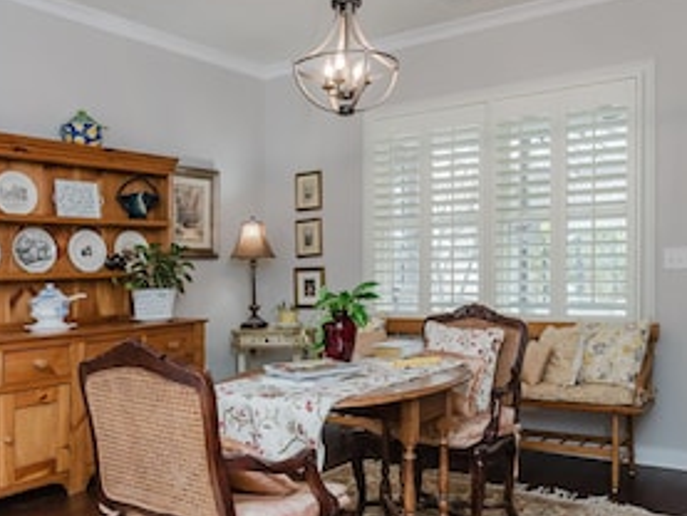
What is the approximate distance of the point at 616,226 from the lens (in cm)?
445

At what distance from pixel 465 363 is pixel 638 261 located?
2026mm

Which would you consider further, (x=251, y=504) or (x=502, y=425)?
(x=502, y=425)

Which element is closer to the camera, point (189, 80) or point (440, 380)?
point (440, 380)

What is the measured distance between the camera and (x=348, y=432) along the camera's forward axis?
5.10m

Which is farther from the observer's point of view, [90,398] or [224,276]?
[224,276]

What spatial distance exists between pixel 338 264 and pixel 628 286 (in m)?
2.19

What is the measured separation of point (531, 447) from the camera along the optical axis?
4.15 meters

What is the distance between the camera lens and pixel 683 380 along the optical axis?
422cm

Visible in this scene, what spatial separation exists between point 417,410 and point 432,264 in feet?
9.04

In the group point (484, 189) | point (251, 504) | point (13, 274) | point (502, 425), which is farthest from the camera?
point (484, 189)

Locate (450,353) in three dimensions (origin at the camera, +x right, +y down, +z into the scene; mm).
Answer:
(472, 428, 3168)

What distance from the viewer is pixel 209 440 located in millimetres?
1815

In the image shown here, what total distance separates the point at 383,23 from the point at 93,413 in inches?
148

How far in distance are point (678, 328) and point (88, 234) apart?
3.67 meters

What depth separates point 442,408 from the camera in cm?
268

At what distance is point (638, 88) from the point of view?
14.4 feet

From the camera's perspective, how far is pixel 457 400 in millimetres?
3047

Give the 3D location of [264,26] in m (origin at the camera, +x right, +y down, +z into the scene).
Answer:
(-0.55, -1.59, 5.09)

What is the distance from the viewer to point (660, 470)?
4.21 meters

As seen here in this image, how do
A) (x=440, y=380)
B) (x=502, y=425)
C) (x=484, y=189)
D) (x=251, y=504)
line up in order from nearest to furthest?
(x=251, y=504) → (x=440, y=380) → (x=502, y=425) → (x=484, y=189)

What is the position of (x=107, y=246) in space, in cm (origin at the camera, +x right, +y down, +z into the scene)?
(-154, -6, 471)

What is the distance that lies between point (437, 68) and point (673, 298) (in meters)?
2.25
